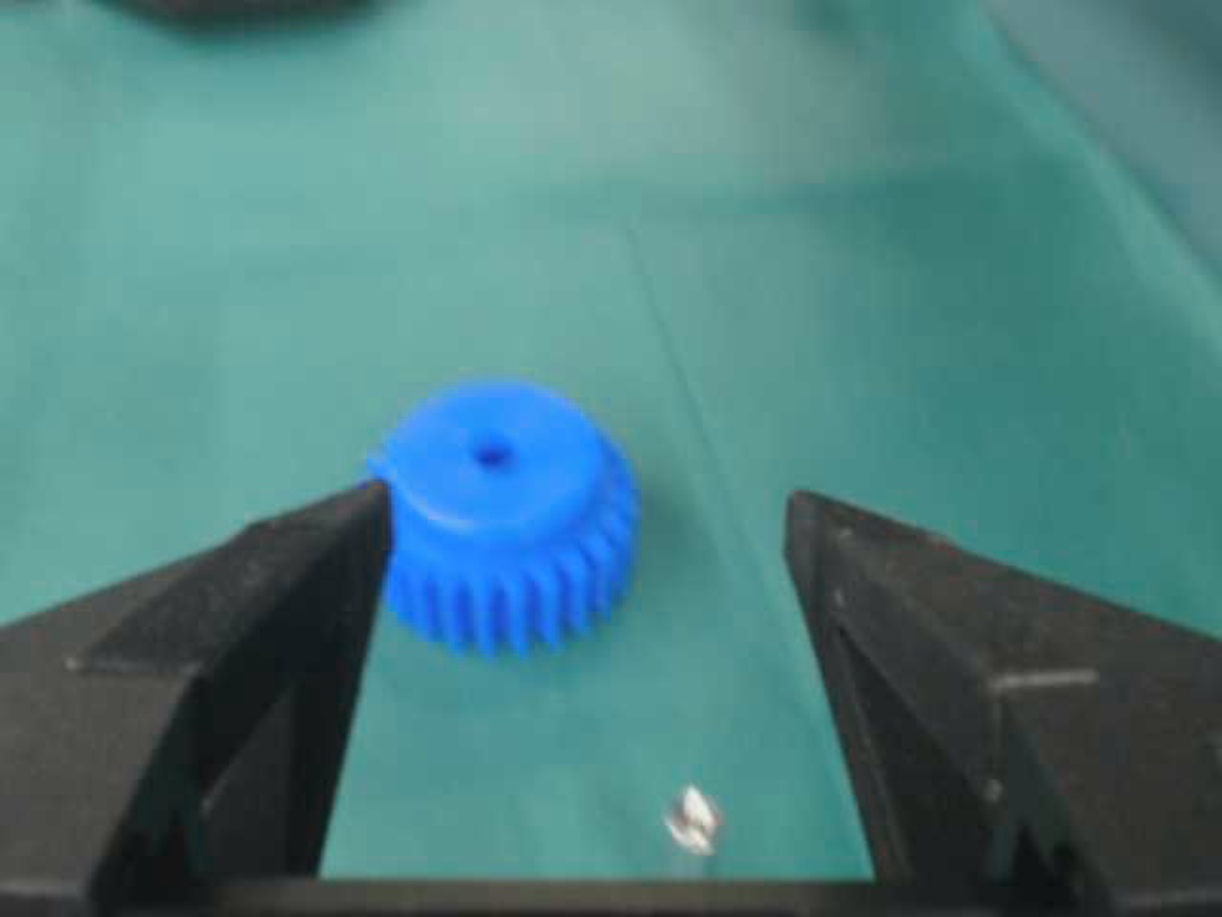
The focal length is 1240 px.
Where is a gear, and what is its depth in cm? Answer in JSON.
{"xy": [516, 505], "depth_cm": 33.3}
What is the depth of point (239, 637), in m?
0.10
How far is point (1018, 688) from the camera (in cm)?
9.7
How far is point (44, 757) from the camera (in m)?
0.08
